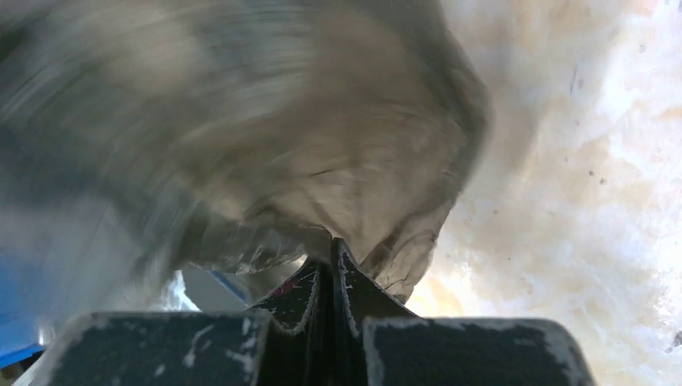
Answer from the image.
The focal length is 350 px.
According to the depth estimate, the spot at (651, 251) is 152 mm from the camera.
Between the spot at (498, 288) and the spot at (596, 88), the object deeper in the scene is the spot at (498, 288).
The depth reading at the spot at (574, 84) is 161 mm.
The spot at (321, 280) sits 98 mm from the camera.
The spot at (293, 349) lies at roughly 45 mm from the camera.
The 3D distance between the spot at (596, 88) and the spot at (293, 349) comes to 179 mm.
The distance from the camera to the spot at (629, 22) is 147 mm.
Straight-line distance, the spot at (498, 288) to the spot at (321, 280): 137 mm.
